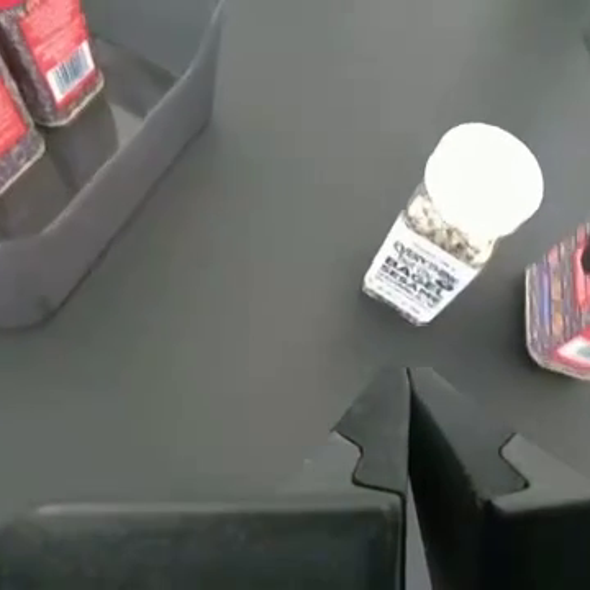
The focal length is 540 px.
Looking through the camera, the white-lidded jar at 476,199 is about 20 centimetres away.
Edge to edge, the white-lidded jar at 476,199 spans 4 centimetres.
